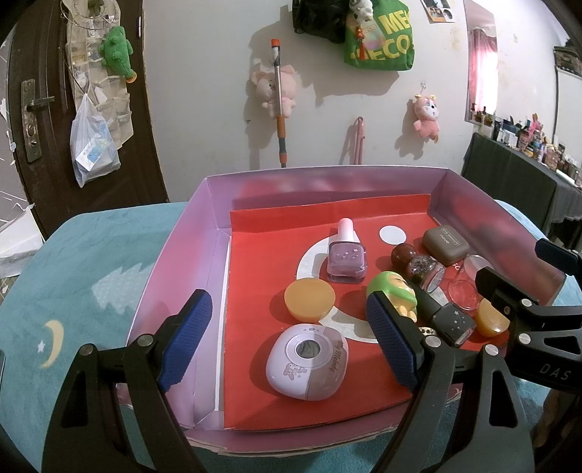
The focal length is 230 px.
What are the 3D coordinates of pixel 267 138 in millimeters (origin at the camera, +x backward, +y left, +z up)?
(-1041, 115, 474)

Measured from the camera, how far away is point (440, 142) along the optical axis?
1014 mm

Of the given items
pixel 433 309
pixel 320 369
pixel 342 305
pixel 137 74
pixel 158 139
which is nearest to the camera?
pixel 320 369

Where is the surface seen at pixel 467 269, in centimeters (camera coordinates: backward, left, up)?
(-15.1, -14.9, -2.9)

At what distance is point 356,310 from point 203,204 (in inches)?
6.72

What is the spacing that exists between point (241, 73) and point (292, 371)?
1.115 m

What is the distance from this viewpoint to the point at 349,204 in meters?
0.254

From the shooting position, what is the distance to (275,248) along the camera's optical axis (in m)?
0.233

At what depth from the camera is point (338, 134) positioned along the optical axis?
3.330 ft

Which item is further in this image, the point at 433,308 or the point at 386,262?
the point at 386,262

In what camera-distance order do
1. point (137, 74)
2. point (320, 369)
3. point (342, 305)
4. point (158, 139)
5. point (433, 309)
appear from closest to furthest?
point (320, 369)
point (433, 309)
point (342, 305)
point (137, 74)
point (158, 139)

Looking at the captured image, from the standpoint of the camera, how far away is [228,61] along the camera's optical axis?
0.793 meters

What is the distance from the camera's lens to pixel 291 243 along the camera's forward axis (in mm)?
238

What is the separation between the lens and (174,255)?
0.145 metres

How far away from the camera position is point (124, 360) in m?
0.054

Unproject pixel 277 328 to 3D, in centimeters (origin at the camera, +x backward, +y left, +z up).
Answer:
(-16.1, 1.0, -6.8)

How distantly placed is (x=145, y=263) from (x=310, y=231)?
0.622ft

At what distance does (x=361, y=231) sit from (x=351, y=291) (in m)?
0.086

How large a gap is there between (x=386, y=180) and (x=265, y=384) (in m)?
0.244

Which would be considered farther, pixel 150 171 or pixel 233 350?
pixel 150 171

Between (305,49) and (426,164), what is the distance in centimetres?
88.1

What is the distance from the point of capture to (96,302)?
169mm
